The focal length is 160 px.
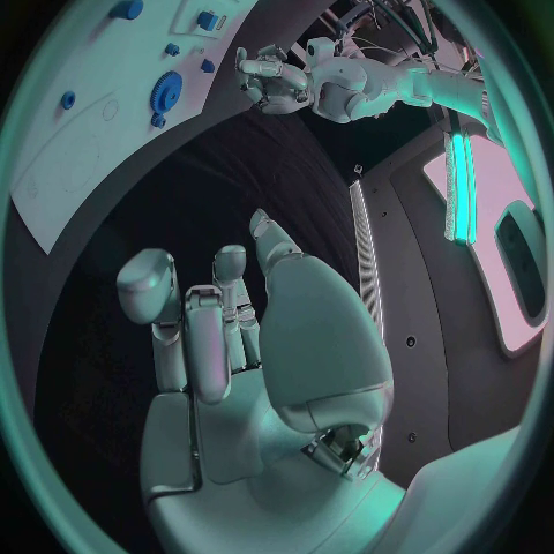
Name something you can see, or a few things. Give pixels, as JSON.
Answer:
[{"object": "gear", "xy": [166, 91]}]

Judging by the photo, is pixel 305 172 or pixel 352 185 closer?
pixel 305 172

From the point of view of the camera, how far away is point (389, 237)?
1568 millimetres

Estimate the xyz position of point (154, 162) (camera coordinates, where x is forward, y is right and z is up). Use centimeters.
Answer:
(25.2, -26.6, 20.7)

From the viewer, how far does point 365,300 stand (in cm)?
146.5

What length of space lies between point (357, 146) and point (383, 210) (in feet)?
3.957

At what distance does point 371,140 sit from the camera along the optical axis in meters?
2.057

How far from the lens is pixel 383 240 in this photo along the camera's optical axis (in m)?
1.619

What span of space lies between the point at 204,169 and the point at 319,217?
1.041 metres

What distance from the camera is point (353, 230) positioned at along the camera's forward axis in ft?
6.526

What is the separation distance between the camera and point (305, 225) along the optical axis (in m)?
1.153

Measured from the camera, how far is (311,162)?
1678 millimetres

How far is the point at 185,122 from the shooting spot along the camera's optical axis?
0.864 feet

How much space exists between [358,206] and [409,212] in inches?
34.74

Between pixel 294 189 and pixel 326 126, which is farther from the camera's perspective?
pixel 326 126

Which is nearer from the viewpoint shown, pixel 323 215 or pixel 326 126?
pixel 323 215

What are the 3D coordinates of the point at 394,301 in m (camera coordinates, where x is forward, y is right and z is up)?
(1.245, 1.191, -0.194)

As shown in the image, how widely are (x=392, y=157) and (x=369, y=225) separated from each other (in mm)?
1423
